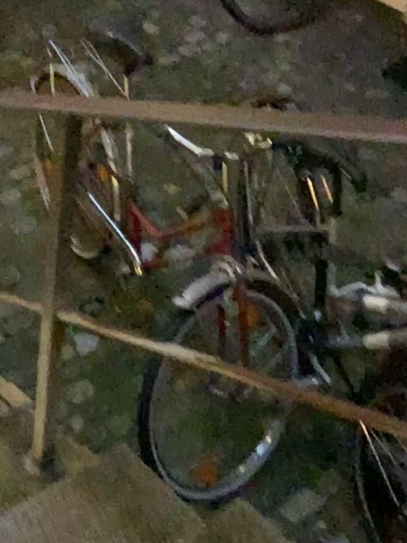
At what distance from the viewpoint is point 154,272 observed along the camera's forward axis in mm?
3724

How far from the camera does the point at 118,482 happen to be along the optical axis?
2.14 m

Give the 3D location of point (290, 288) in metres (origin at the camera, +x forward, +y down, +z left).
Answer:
(3.38, 0.05, -0.27)

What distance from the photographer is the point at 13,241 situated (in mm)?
3946

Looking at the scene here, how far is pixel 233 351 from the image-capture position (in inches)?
123

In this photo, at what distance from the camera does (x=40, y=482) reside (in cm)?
222

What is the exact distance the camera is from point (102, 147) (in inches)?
147

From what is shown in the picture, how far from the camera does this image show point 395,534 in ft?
9.39

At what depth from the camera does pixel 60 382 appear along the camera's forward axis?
10.4ft

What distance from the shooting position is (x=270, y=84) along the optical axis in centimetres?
483

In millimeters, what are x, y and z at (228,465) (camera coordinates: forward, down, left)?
(3118, 556, -70)
